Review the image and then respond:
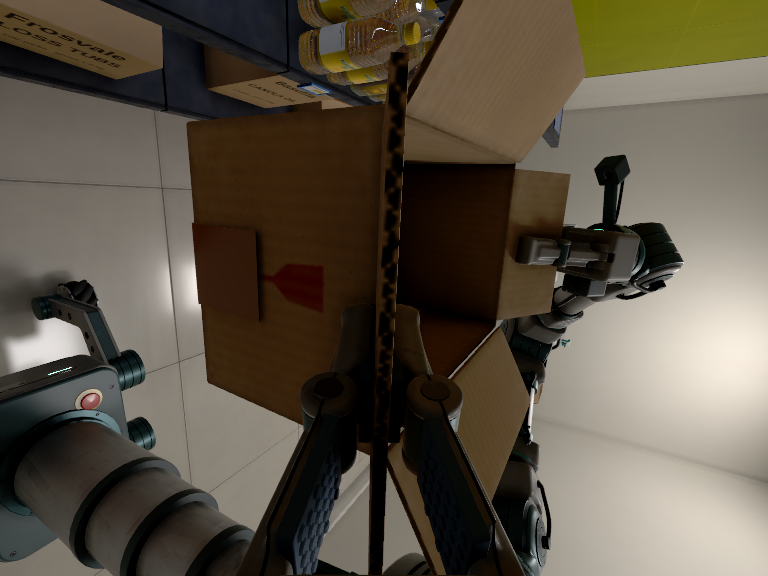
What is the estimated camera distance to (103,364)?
779 mm

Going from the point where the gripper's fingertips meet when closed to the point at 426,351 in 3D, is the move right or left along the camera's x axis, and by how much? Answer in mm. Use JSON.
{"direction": "right", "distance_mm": 35}

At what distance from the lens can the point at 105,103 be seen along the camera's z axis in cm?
104.4

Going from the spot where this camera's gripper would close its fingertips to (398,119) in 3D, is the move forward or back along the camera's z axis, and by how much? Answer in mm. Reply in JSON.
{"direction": "back", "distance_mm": 62}

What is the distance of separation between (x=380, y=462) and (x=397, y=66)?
8.7cm

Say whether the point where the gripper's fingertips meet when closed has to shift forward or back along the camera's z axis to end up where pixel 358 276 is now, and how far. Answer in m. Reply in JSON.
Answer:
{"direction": "forward", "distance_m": 0.029}

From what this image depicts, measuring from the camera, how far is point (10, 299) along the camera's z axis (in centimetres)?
92.6

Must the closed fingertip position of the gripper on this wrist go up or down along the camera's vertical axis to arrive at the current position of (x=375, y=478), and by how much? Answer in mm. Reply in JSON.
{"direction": "down", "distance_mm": 24}

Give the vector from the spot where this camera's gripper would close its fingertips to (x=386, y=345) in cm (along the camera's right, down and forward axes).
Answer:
(0.2, -1.0, -5.0)

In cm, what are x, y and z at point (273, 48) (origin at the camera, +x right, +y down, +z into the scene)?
(-23.1, -50.1, 78.3)

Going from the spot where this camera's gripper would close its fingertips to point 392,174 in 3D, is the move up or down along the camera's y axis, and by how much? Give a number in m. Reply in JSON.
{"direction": "up", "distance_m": 0.046}

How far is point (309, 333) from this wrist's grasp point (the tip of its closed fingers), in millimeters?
62

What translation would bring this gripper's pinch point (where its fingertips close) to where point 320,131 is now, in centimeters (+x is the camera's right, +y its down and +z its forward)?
(-2.5, -9.0, 2.4)

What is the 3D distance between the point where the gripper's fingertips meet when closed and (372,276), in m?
0.038

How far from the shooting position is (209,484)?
1.530 m

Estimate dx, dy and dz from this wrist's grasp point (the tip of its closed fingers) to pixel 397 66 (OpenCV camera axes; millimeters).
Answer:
(4, -65, -64)

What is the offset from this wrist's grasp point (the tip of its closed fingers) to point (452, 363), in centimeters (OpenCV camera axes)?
(5.2, 3.3, 14.4)

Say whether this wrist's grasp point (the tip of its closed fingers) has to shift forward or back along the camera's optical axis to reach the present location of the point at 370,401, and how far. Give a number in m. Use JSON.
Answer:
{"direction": "back", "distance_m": 0.029}
